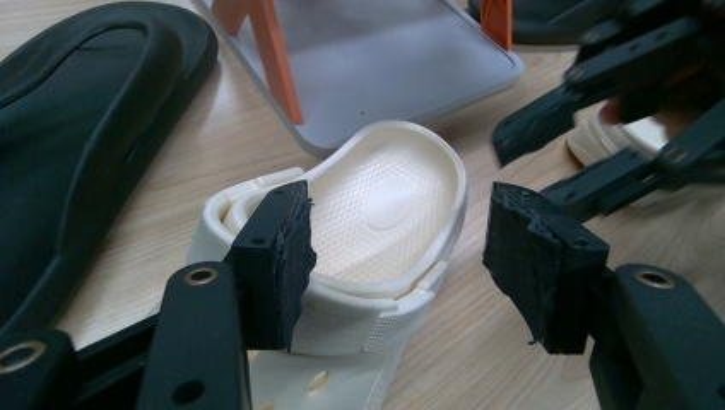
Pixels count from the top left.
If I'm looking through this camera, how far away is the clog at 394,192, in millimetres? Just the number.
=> 222
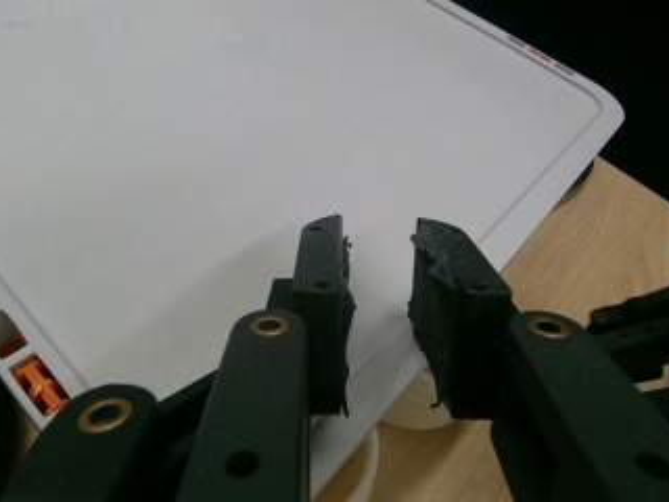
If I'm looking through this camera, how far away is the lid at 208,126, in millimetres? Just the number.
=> 128
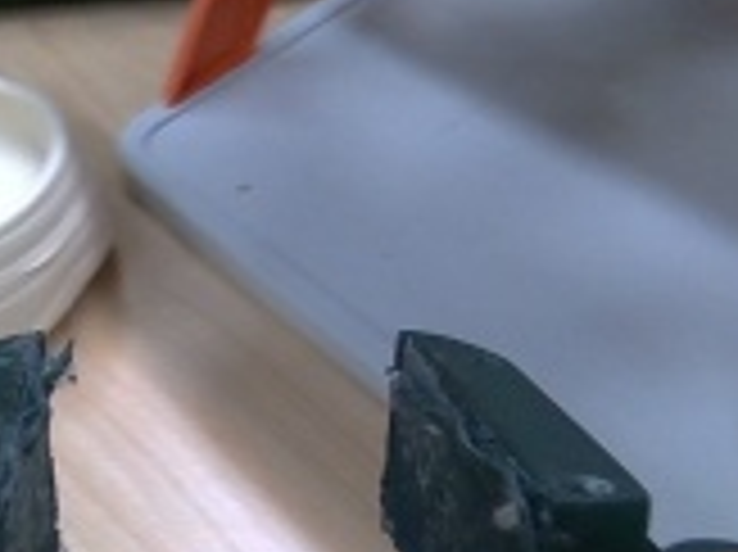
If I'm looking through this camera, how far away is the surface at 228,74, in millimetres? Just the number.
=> 367
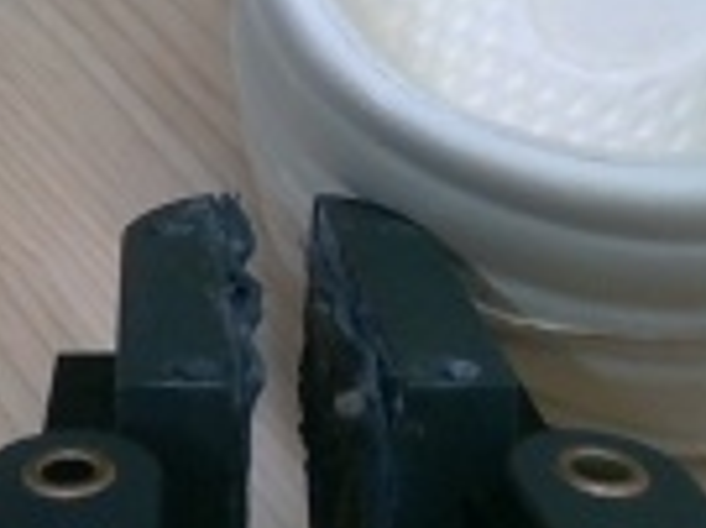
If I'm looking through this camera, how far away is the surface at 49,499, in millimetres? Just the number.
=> 67
